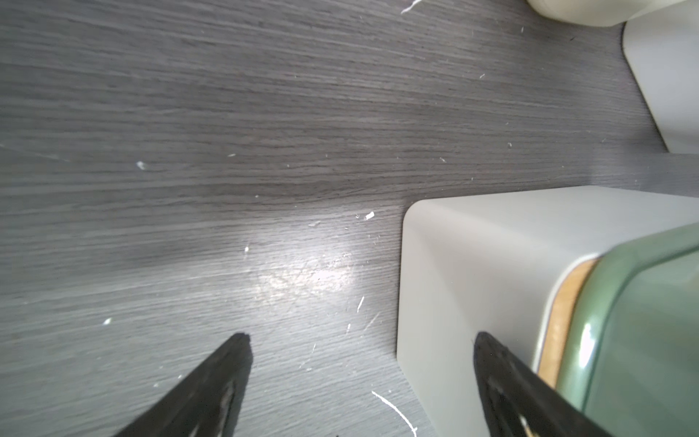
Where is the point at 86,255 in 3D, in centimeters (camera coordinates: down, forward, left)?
(1.8, 10.5, 11.6)

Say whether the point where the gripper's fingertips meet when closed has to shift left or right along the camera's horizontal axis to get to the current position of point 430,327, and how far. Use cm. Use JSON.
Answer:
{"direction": "right", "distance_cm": 4.1}

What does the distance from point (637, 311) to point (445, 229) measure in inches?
2.62

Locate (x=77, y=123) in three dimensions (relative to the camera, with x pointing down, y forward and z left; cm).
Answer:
(-3.2, 9.5, 10.9)

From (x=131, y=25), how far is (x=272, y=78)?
5.3 cm

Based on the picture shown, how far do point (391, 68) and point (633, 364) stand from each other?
14.6cm

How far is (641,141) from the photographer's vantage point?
24.1 cm

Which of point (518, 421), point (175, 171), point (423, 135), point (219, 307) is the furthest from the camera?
point (423, 135)

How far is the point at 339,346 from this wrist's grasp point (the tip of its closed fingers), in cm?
7.8

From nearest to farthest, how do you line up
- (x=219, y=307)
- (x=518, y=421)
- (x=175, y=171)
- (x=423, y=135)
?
1. (x=518, y=421)
2. (x=175, y=171)
3. (x=219, y=307)
4. (x=423, y=135)

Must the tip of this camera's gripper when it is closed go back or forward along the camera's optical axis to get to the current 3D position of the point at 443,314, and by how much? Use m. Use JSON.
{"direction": "forward", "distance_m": 0.030}

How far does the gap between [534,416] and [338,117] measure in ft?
0.427

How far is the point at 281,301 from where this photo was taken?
0.465 feet

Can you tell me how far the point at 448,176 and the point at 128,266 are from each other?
18.0cm

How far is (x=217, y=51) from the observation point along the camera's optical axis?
0.346 ft

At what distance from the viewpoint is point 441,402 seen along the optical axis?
0.130 m

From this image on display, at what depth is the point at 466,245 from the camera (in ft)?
0.354

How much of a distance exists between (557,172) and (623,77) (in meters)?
0.098

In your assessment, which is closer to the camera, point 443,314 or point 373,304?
point 443,314

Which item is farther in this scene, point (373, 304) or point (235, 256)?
point (373, 304)

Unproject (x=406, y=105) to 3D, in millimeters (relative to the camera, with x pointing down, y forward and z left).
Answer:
(-57, 142, -29)

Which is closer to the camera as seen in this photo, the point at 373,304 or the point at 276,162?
the point at 276,162

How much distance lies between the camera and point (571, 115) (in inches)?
7.70

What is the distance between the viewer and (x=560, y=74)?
0.181 metres

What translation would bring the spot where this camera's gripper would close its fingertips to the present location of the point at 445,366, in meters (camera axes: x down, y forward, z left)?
(0.025, 0.031, -0.046)

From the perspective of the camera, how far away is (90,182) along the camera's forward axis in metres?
0.100

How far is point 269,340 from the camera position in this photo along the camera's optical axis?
145 millimetres
